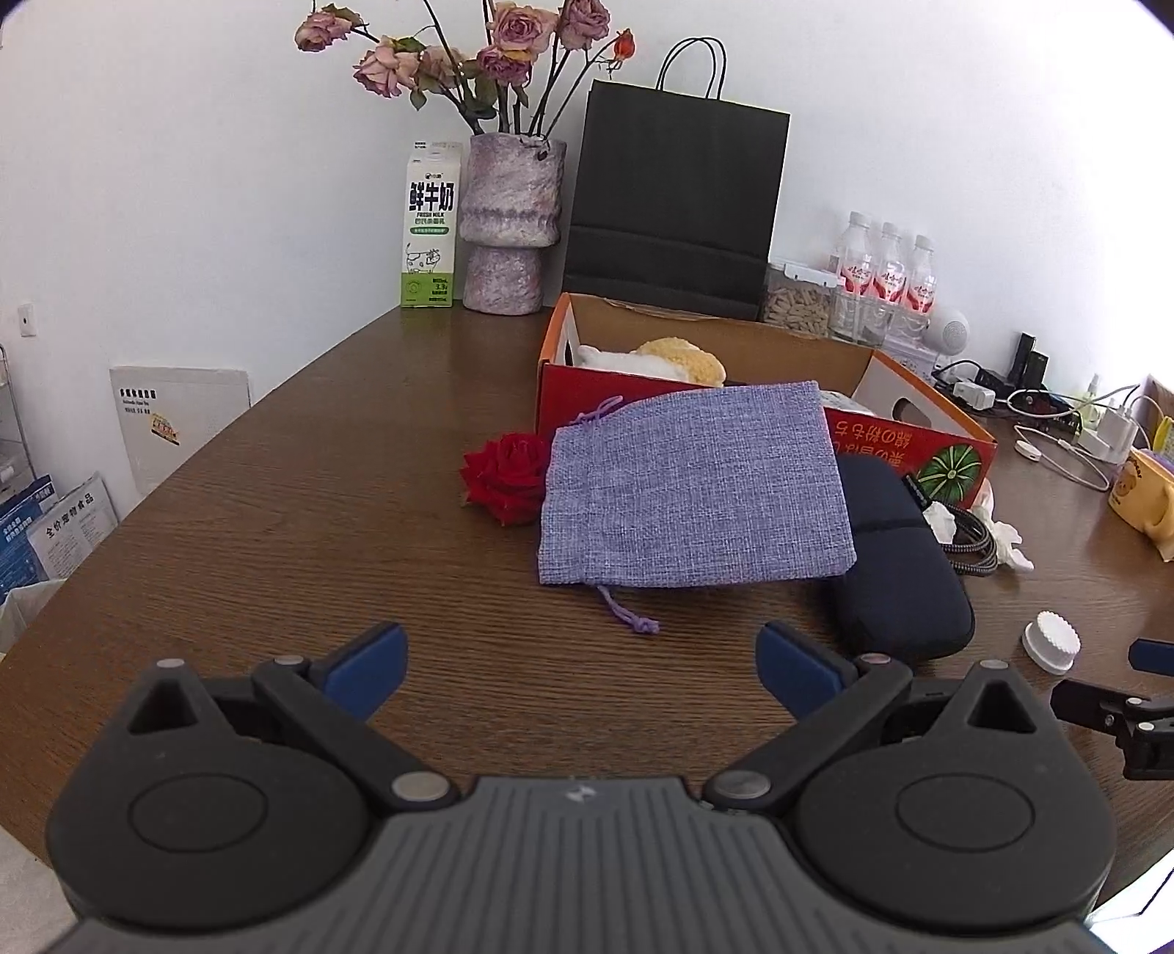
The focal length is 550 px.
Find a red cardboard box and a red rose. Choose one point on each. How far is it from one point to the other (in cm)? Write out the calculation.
Red cardboard box: pixel (919, 432), depth ≈ 31.1 cm
Red rose: pixel (503, 475), depth ≈ 28.3 cm
Difference in the image plane ≈ 26.4 cm
Depth difference = 31.1 - 28.3 = 2.8 cm
Total distance = sqrt(difference in the image plane^2 + depth difference^2) = sqrt(26.4^2 + 2.8^2) = 26.5 cm
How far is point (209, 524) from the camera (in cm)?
25.8
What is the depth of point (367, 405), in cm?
41.0
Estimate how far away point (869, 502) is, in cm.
27.3
